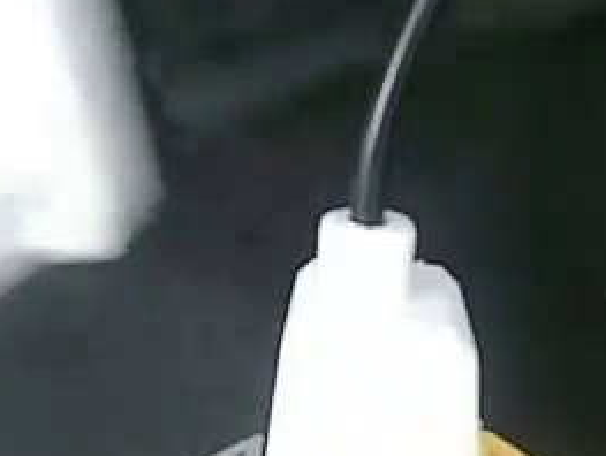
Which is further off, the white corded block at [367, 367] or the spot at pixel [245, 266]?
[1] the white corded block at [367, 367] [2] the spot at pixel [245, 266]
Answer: [2]
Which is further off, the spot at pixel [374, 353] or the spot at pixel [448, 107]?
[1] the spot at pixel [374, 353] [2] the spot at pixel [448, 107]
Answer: [2]
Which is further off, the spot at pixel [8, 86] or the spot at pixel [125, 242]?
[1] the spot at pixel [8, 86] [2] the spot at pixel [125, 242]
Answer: [2]
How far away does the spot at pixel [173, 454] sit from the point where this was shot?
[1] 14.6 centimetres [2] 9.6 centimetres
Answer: [1]
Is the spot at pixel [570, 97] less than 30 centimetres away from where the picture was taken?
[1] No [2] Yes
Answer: [2]
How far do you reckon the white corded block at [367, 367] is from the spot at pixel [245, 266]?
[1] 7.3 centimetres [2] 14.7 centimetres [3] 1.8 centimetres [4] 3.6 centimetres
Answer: [4]
